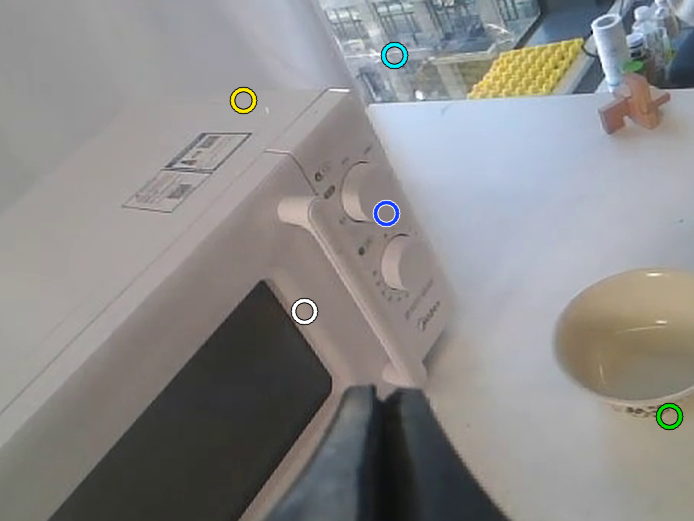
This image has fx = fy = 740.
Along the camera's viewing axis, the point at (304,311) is 53.1 centimetres out.
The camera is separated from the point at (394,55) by 342.4 centimetres.
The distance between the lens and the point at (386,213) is 58.0 centimetres.
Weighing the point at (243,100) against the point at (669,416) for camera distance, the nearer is the point at (669,416).
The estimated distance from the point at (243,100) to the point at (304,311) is 19.9 centimetres.
